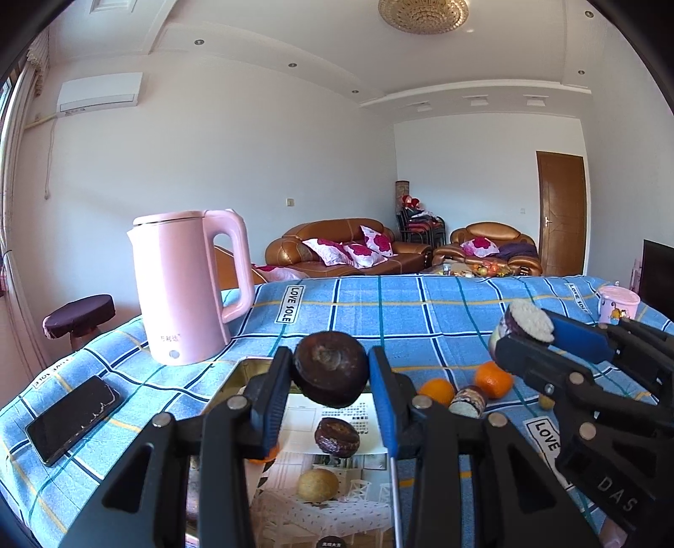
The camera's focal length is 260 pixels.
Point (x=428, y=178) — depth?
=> Approximately 4.0 m
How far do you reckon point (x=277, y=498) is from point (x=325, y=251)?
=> Approximately 2.3 m
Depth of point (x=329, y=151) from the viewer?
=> Approximately 3.1 m
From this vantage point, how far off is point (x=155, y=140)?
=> Approximately 1.6 m
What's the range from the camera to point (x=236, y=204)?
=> Approximately 2.3 m
